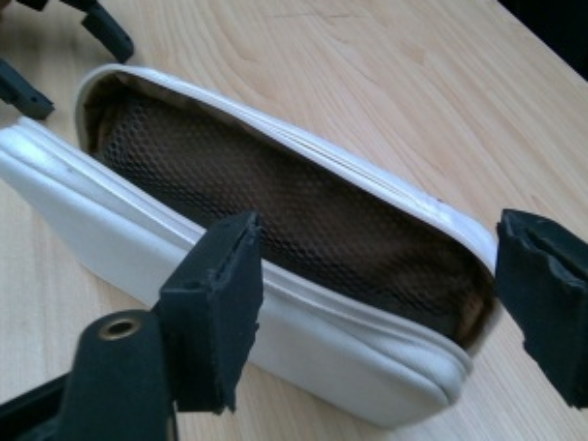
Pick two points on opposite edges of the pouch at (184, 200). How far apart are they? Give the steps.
True span ≈ 20.2 cm
Endpoints: (21, 118), (476, 346)
Apparent span = sqrt((476 - 21)^2 + (346 - 118)^2) = 509 px
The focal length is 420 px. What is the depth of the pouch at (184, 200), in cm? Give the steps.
Distance from the camera = focal length * true span / apparent span = 420 * 20.2 / 509 = 16.7 cm
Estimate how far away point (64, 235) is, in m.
0.189
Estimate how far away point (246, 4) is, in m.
0.422
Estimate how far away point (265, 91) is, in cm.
34.8
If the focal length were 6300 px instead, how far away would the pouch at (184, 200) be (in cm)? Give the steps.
Distance from the camera = focal length * true span / apparent span = 6300 * 20.2 / 509 = 250.0 cm
